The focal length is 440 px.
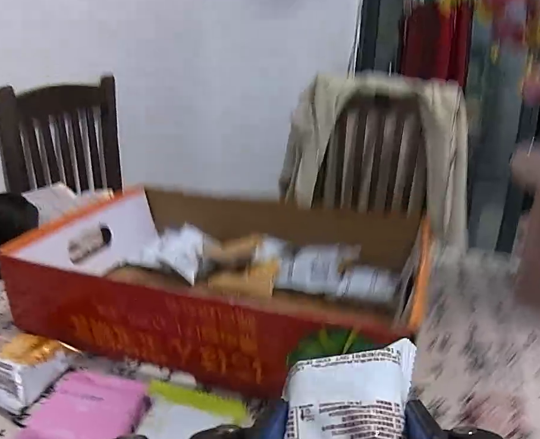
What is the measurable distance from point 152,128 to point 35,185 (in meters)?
0.58

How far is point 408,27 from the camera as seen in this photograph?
123.4cm

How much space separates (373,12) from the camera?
169.0 cm

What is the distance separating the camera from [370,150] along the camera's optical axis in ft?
4.09

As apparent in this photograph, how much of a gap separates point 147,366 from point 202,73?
1.62 m

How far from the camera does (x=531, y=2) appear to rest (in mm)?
300

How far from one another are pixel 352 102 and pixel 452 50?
344 mm

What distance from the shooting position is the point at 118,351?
29.1 cm

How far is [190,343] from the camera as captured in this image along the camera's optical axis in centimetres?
26.2

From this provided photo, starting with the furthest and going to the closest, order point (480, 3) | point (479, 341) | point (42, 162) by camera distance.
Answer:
1. point (42, 162)
2. point (480, 3)
3. point (479, 341)

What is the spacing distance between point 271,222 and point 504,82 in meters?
1.80

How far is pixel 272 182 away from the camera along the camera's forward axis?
6.171 ft

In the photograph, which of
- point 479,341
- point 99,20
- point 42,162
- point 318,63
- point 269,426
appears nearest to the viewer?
point 269,426

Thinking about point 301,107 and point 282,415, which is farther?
point 301,107

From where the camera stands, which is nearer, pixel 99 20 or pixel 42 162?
pixel 42 162

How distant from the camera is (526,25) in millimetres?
322

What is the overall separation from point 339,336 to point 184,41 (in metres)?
1.55

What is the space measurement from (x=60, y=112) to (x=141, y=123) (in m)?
0.41

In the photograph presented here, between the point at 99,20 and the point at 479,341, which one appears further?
the point at 99,20

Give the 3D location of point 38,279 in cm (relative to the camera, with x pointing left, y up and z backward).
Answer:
(17.5, -3.6, -29.8)

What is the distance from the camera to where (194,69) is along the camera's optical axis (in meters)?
1.66

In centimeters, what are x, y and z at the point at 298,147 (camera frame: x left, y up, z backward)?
(-7.8, 21.4, -130.0)

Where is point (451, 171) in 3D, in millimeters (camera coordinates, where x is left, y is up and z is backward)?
(-486, 146, -1136)
